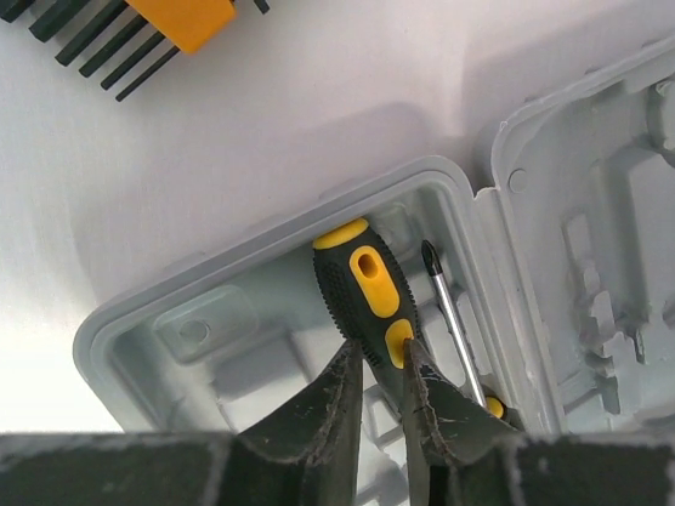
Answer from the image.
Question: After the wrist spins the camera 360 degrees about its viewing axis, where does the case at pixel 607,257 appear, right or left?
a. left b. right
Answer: b

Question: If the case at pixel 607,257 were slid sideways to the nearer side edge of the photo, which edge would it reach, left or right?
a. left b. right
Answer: b

